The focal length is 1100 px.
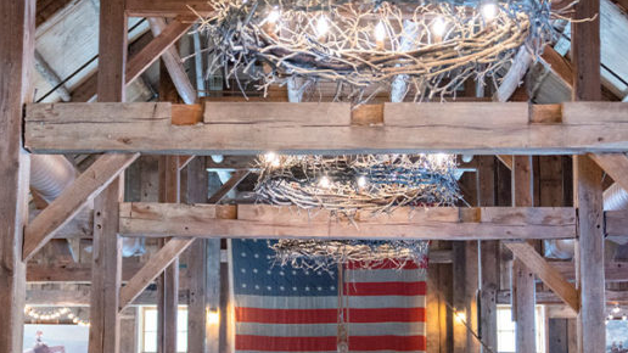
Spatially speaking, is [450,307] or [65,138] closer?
[65,138]

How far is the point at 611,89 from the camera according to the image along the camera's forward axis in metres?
15.7

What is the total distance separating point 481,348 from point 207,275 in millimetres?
4599

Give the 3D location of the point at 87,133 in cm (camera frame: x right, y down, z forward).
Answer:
(-131, -25, 644)

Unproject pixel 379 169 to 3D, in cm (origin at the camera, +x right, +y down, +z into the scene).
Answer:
(53, -5, 903)

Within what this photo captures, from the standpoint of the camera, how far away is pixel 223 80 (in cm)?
1646

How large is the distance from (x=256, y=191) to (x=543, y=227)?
266cm

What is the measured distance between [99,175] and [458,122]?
2169mm

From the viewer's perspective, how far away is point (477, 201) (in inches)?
645

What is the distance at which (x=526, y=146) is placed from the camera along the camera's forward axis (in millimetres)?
6291

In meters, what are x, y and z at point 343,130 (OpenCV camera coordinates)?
(0.17, -0.26, 6.34)

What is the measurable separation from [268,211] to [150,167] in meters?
8.14

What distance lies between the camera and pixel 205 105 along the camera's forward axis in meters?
6.47

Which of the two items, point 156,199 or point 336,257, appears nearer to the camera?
point 336,257

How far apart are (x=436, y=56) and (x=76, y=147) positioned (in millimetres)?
2147

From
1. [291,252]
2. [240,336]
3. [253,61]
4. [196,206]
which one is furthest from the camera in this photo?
[240,336]

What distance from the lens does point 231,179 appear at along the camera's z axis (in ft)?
49.9

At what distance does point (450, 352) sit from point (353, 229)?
8.57 metres

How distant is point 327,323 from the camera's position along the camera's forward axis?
667 inches

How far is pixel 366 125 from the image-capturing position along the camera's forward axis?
20.8 ft

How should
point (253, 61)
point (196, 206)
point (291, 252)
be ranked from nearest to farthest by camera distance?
point (253, 61) < point (196, 206) < point (291, 252)

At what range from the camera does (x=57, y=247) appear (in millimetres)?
18281

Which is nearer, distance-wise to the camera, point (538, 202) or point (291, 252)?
point (291, 252)
